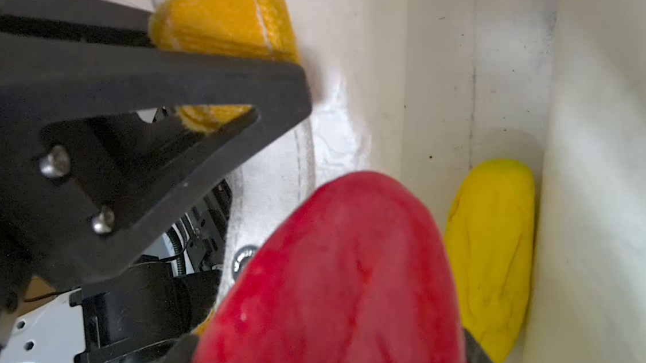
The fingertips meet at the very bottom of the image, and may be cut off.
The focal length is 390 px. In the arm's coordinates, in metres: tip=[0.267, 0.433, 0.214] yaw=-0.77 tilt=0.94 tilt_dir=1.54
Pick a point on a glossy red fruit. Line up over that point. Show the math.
Glossy red fruit: at (335, 327)
Going straight down, the gripper lands at: (321, 351)
Error right in the image ≈ 0.019 m
Error up in the image ≈ 0.012 m
Image right, in the arm's axes = (cos(yaw), sin(yaw)) = (cos(-0.77), sin(-0.77)) = (0.718, -0.696)
Image up, in the arm's axes = (-sin(yaw), cos(yaw)) = (0.696, 0.718)
Move = error right × image right + error up × image up = 0.019 × (0.718, -0.696) + 0.012 × (0.696, 0.718) = (0.022, -0.005) m
Goal = tip + move = (0.267, 0.433) + (0.022, -0.005) = (0.289, 0.428) m
Distance to move = √(0.022² + (-0.005)²) = 0.023 m
Lined up already (within 0.02 m)? 0.023 ≥ 0.02, so no
